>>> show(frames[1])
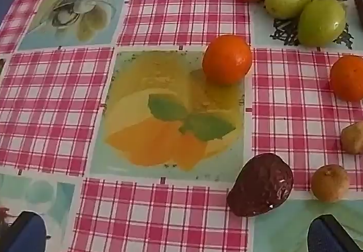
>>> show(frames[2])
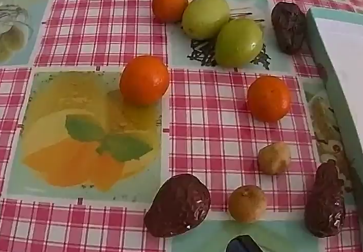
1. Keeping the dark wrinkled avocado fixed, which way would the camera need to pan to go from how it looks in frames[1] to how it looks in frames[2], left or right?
right
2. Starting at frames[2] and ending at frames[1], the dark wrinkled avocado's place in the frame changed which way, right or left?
right
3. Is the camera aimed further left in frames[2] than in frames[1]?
no
